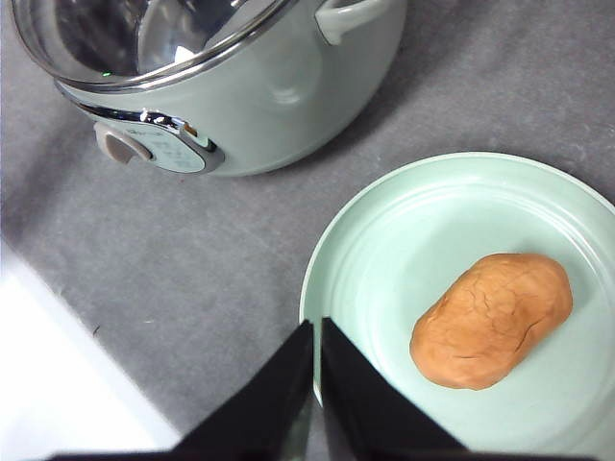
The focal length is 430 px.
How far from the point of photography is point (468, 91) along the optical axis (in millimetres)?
313

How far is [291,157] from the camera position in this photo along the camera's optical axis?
305 mm

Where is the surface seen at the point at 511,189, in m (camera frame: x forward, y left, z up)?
(0.273, -0.122, 0.025)

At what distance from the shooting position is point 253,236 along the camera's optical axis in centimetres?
33.8

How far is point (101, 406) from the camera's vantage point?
1.115ft

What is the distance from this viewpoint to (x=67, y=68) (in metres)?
0.264

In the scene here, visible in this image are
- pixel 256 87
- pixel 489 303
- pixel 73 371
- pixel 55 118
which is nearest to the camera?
pixel 489 303

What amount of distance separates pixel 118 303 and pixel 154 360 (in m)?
0.061

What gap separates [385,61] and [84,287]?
12.14 inches

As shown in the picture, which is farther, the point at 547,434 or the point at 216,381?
the point at 216,381

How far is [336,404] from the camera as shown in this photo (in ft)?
0.288

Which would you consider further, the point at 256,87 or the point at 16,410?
the point at 16,410

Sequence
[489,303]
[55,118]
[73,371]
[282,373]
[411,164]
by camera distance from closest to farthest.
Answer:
[282,373] → [489,303] → [411,164] → [73,371] → [55,118]

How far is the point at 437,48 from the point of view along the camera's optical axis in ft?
1.084

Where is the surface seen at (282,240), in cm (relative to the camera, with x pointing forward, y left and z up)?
(32.9, 2.6, -0.9)

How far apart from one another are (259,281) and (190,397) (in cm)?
9.7

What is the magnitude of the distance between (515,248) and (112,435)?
0.318m

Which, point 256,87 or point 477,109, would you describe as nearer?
point 256,87

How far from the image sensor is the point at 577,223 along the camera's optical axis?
25.6 cm

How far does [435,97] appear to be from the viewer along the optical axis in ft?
1.050

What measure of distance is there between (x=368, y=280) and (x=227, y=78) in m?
0.156

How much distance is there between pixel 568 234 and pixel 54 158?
452 mm

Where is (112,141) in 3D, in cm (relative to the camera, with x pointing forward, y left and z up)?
(27.8, 12.9, 5.6)
